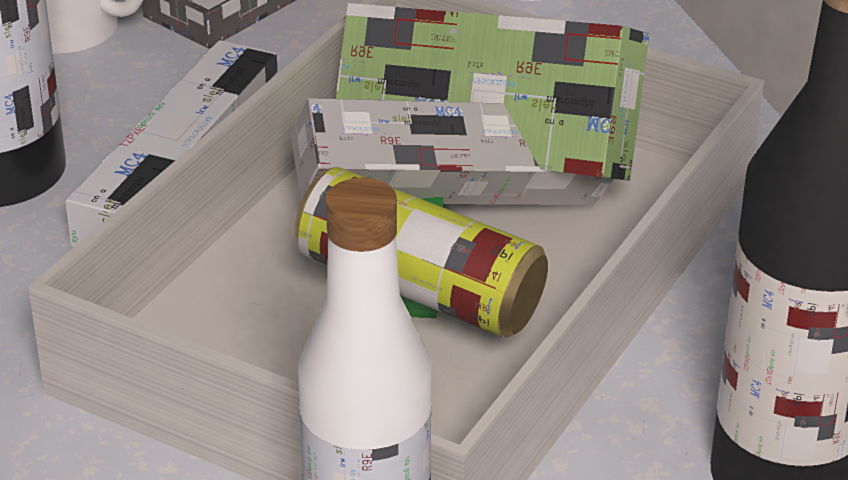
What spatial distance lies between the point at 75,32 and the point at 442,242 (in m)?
0.418

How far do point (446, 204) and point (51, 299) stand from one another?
284 millimetres

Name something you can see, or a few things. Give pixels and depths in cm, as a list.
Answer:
- box [513, 66]: 116.8 cm
- bottle [364, 352]: 85.6 cm

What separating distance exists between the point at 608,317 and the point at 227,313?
0.222 m

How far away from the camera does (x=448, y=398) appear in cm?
107.3

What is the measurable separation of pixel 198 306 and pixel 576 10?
0.416 m

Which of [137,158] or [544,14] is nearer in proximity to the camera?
[137,158]

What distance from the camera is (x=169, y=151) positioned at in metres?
1.200

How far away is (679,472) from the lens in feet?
3.386

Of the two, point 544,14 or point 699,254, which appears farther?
point 544,14

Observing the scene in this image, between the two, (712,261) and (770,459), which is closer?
(770,459)

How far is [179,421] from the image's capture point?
103.1cm

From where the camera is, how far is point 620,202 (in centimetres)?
121.9

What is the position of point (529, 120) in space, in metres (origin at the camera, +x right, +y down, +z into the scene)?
(0.062, -0.070, 1.161)

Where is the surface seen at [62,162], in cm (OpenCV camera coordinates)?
(-22.7, -4.9, 124.3)

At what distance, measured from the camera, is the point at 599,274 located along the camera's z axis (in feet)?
3.426

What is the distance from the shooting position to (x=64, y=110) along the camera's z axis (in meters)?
1.305

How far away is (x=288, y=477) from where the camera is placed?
1010mm
